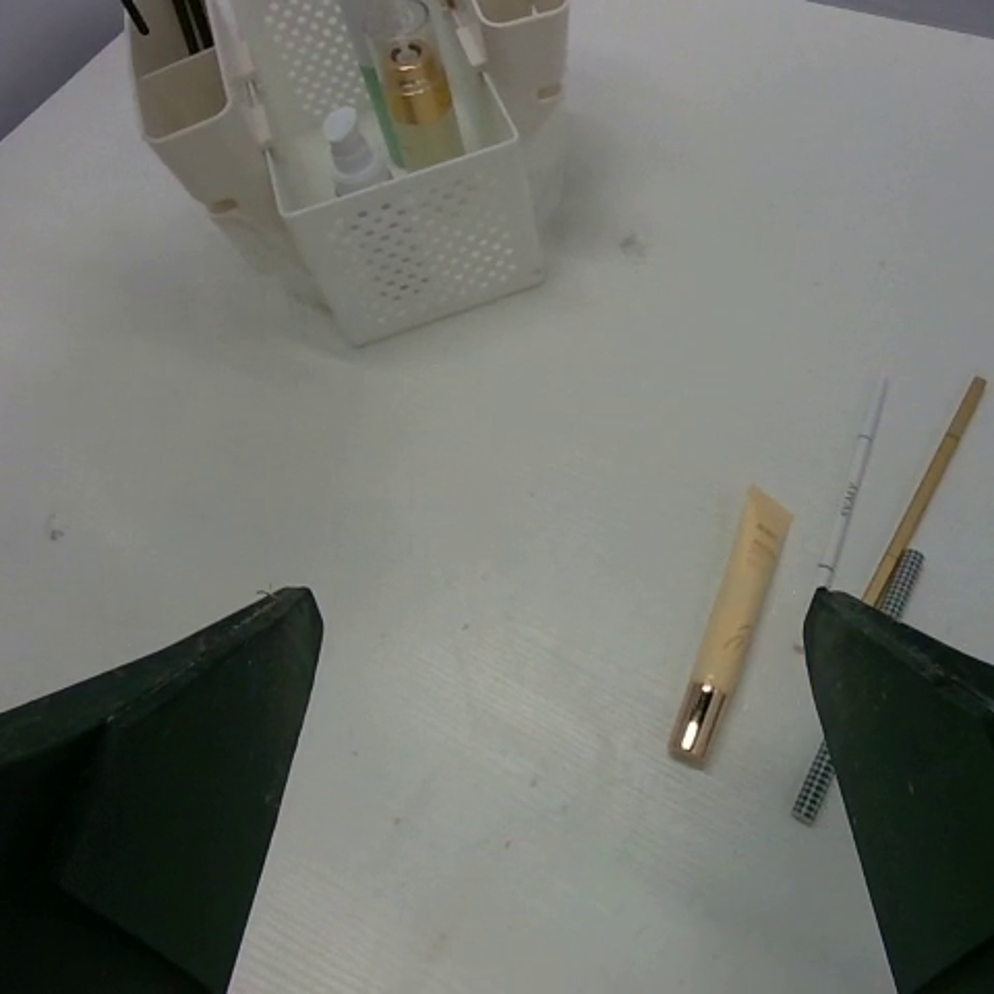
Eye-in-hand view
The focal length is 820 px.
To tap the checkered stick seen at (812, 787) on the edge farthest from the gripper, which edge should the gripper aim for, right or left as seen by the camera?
Right.
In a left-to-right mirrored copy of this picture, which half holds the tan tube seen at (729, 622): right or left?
Left.
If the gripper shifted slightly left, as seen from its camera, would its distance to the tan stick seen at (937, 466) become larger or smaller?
Larger.
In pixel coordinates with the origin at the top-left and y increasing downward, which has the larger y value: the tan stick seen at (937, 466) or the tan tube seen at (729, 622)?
The tan tube.
